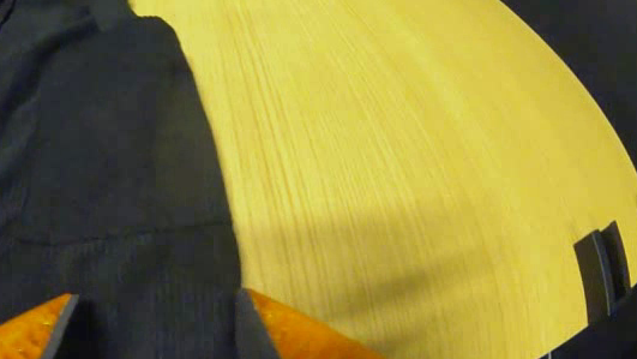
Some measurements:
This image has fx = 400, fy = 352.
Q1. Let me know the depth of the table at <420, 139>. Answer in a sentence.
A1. The photo places the table at <420, 139> at a depth of 25.2 centimetres.

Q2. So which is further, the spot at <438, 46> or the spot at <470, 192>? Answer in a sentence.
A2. Of the pair the spot at <438, 46> and the spot at <470, 192>, the one farther out is the spot at <438, 46>.

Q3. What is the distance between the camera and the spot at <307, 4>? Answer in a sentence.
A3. The distance between the camera and the spot at <307, 4> comes out to 34.2 centimetres.

